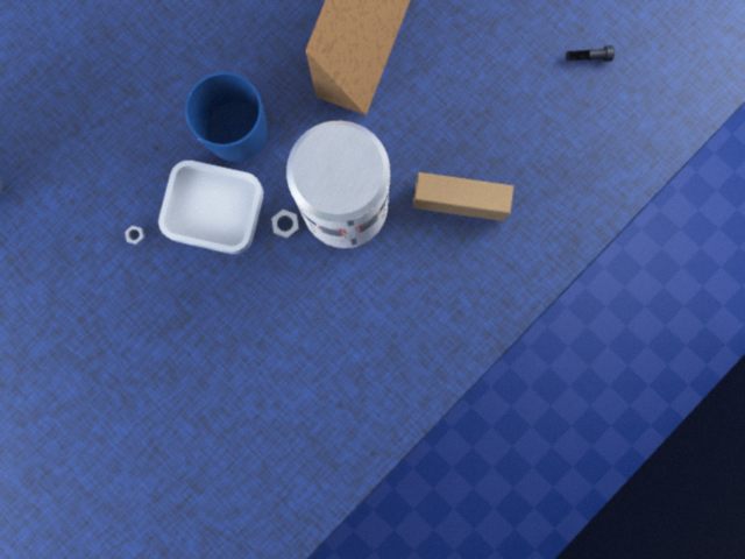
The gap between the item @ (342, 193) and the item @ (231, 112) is 4.5 centimetres.
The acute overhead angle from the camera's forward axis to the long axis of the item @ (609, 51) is 89 degrees.
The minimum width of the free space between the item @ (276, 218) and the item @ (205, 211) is 1.2 centimetres.
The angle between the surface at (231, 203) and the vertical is 90 degrees.
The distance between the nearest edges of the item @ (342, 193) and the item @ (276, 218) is 0.5 centimetres.
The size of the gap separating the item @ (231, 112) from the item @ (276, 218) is 5.0 centimetres.
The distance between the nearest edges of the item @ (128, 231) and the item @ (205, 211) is 1.6 centimetres.
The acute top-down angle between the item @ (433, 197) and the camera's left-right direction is 8 degrees.
